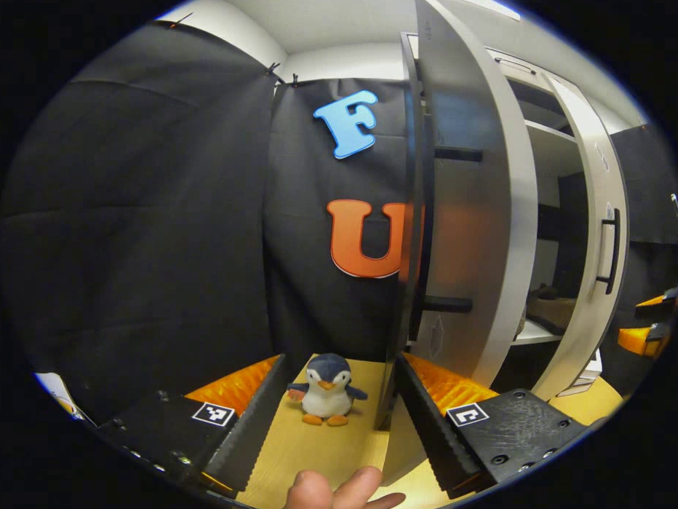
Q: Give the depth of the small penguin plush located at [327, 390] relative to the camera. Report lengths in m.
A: Roughly 0.378 m from the viewpoint.
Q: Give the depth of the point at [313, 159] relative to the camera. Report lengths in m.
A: Roughly 0.771 m from the viewpoint.
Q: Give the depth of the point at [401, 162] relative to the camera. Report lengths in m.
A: Roughly 0.746 m from the viewpoint.
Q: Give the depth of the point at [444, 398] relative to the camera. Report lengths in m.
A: Roughly 0.080 m from the viewpoint.
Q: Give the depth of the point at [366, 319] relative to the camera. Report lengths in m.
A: Roughly 0.795 m from the viewpoint.
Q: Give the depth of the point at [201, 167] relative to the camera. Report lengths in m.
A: Roughly 0.556 m from the viewpoint.
